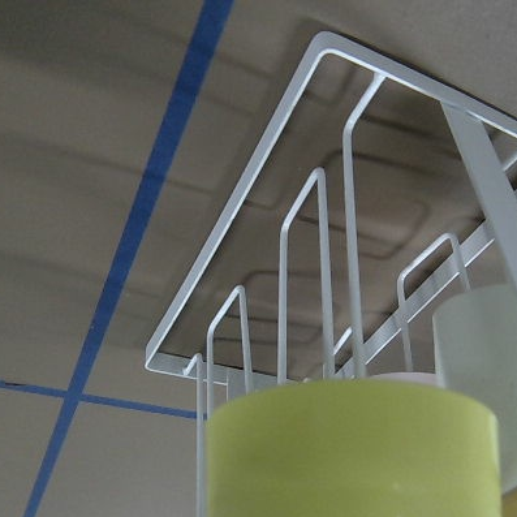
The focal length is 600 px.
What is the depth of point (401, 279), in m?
0.333
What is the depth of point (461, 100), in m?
0.249
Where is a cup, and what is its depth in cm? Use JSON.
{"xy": [353, 489], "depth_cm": 10.1}
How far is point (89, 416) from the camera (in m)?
0.434
